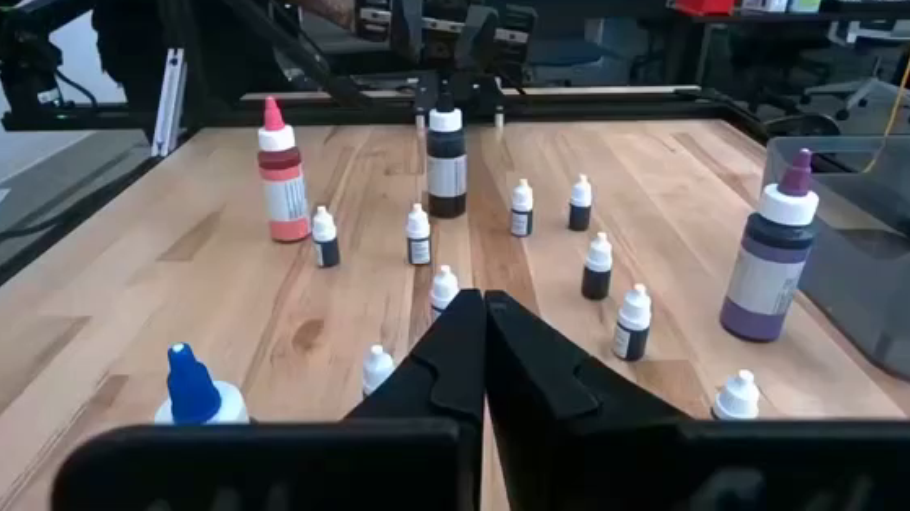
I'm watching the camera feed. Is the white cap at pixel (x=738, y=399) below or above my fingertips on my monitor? Below
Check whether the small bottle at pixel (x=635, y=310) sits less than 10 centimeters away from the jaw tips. No
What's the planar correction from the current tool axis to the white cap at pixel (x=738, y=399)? Right by 12.6 centimeters and down by 10.3 centimeters
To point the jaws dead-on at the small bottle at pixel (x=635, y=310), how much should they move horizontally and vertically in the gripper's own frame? Right by 10.3 centimeters and down by 9.6 centimeters
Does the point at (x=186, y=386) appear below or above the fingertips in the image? Below
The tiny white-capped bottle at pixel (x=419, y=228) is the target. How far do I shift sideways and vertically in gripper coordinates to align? Left by 2.4 centimeters and down by 8.9 centimeters
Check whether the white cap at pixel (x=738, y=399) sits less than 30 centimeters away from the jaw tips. Yes
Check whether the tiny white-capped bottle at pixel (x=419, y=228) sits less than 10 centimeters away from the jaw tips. No
